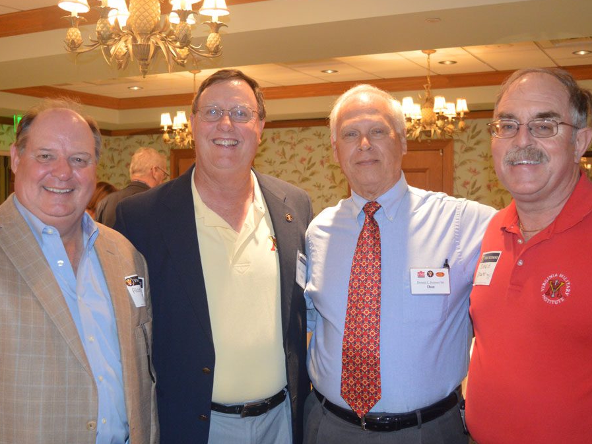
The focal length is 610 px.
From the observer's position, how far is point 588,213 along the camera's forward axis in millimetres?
1722

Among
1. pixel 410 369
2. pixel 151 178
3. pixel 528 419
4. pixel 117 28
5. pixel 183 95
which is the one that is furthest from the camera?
pixel 183 95

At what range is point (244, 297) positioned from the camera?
87.4 inches

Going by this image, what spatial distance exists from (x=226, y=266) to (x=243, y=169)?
0.38m

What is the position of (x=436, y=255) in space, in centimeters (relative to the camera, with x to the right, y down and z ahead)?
(50, 12, 217)

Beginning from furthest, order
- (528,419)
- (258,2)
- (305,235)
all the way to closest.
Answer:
(258,2) → (305,235) → (528,419)

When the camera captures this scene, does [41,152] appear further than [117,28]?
No

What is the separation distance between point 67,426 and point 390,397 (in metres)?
1.02

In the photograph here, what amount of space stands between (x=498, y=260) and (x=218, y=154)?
107 cm

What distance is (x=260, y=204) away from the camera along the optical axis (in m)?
2.45

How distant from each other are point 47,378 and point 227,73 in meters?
1.28

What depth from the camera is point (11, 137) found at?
10171mm

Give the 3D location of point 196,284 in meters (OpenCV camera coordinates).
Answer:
(-0.35, 0.22, 2.16)

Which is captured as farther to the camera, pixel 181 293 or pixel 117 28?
pixel 117 28

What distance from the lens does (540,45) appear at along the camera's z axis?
6.62 m

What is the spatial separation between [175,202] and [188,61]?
3.65 m

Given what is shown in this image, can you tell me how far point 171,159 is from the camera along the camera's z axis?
11277 millimetres

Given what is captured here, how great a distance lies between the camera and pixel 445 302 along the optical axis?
2.12 m

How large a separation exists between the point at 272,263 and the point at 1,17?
4.99 metres

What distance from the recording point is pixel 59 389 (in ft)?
5.56

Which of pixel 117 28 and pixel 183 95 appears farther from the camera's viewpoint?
pixel 183 95

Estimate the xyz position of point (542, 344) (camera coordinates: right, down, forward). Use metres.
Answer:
(0.69, 0.34, 1.69)

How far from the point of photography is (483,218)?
2.27m
